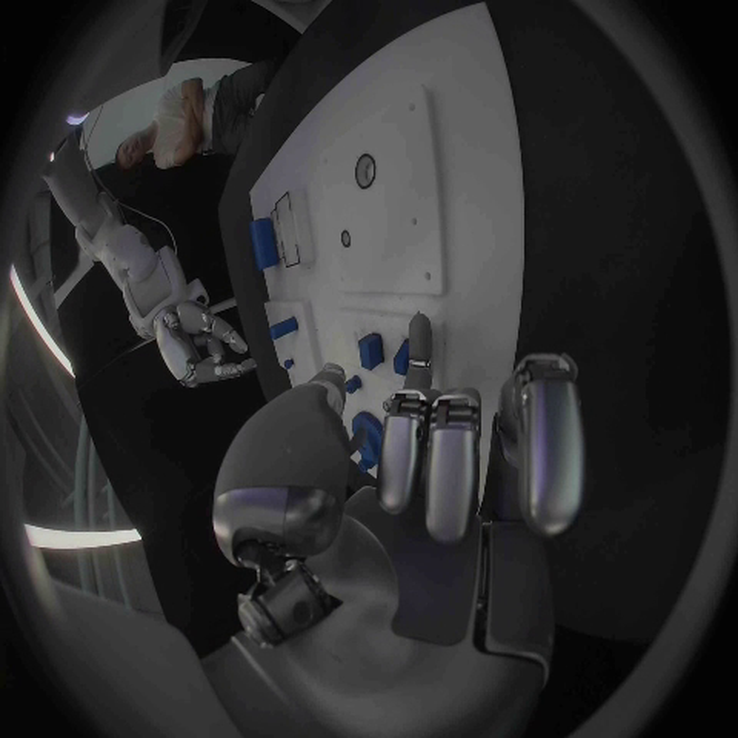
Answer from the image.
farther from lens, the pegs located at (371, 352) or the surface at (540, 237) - the pegs located at (371, 352)
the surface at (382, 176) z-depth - 12.2 centimeters
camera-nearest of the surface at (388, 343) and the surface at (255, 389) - the surface at (388, 343)
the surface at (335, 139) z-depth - 13.5 centimeters
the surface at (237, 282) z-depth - 49.9 centimeters
